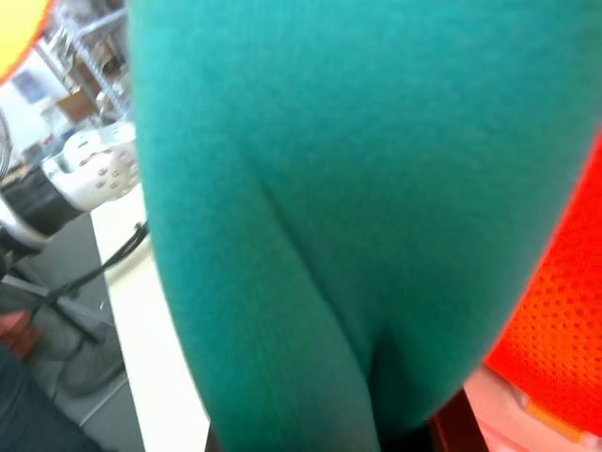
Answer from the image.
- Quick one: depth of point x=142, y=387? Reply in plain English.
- Estimated at 29.1 centimetres.
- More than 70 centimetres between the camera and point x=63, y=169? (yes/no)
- No.
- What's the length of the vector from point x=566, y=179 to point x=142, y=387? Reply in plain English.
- My estimate is 31.6 centimetres.
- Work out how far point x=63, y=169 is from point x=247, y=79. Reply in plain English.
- Roughly 31.0 centimetres.
